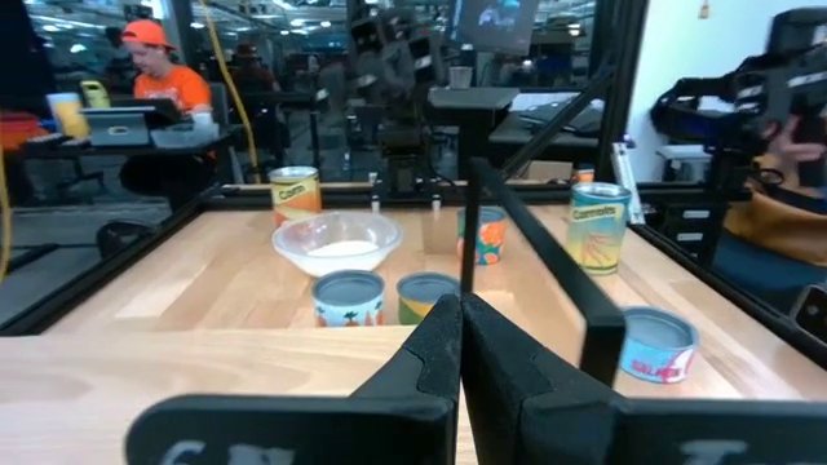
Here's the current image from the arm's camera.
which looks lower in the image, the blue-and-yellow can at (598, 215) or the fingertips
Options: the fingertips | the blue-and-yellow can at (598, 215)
the fingertips

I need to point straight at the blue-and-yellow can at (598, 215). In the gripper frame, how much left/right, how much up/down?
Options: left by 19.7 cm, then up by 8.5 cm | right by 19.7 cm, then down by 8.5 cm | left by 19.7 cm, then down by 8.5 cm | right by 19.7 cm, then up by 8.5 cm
right by 19.7 cm, then down by 8.5 cm

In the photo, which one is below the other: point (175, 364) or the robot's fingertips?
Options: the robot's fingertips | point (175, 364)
point (175, 364)

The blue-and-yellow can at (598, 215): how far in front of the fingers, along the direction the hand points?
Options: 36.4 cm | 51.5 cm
36.4 cm

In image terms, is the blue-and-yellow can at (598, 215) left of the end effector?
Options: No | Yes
No

